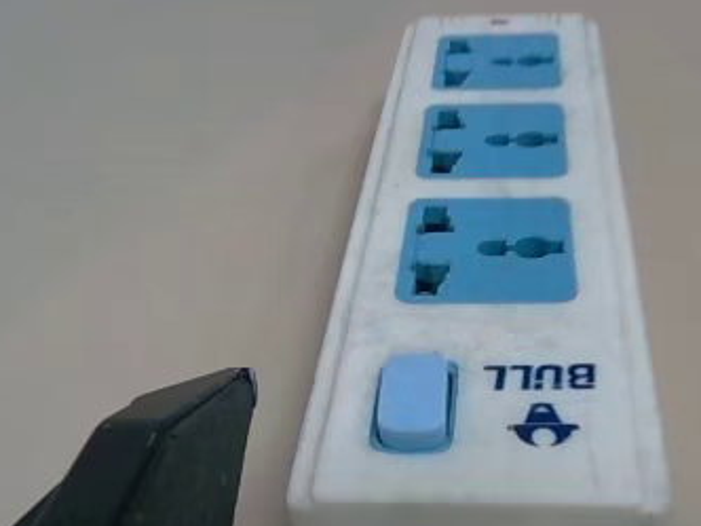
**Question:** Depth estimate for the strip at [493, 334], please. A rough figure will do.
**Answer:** 0.14 metres

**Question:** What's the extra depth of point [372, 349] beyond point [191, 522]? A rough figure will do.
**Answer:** 0.06 metres

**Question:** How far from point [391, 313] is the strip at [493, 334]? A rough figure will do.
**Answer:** 0.02 metres

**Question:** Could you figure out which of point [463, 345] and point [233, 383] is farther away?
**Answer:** point [463, 345]

